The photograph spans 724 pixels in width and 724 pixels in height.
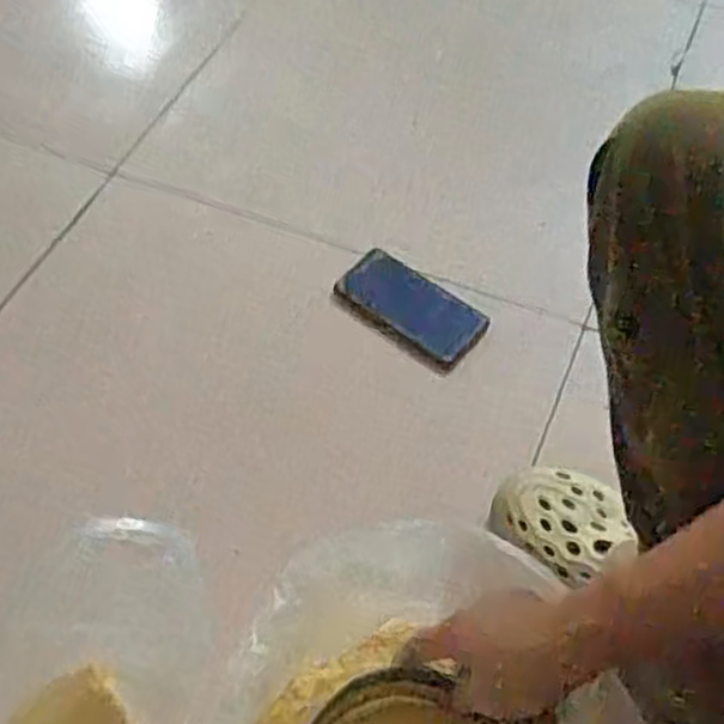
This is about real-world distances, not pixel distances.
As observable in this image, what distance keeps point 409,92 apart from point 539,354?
1.086 ft

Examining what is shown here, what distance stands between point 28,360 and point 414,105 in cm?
51.6

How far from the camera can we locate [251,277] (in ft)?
3.374

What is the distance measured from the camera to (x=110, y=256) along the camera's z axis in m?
1.038

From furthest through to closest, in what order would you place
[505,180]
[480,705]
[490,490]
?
[505,180], [490,490], [480,705]

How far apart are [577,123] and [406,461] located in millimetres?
417

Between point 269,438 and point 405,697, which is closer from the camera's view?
point 405,697

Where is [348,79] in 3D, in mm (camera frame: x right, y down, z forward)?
(-15, -328, 1038)

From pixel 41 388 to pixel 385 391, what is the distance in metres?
0.371

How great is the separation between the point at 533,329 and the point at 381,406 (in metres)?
0.186

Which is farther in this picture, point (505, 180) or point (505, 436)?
point (505, 180)

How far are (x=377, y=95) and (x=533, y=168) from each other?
204mm

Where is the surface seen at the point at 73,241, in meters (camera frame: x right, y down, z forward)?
(-0.326, -0.139, 1.045)

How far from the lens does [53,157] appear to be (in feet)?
3.987

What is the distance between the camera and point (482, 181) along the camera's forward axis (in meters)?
1.099

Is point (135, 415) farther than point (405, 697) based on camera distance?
Yes

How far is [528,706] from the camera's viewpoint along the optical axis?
0.596m

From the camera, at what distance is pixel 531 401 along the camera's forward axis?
955mm

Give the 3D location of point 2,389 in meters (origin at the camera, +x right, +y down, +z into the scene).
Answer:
(-0.387, 0.027, 1.012)

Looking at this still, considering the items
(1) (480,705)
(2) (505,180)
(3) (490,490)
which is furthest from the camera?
(2) (505,180)

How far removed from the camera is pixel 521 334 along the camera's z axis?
98.5 cm

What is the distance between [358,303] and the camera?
1010mm

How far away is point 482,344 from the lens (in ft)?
3.240
